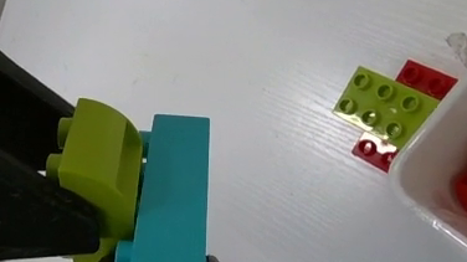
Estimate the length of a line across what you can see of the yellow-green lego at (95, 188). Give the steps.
Real span ≈ 2.2 cm
Opposite edges: (60, 184), (136, 194)
Span in pixels = √((136 − 60)² + (194 − 184)²) = 77 px
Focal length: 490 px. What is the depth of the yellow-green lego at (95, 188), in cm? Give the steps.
Distance from the camera = focal length × real span / span in pixels = 490 × 2.2 / 77 = 14.0 cm
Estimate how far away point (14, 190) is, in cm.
11.9
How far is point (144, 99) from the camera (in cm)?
45.3
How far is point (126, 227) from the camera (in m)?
0.137
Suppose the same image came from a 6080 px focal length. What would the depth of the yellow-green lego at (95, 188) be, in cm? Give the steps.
Distance from the camera = focal length × real span / span in pixels = 6080 × 2.2 / 77 = 173.7 cm
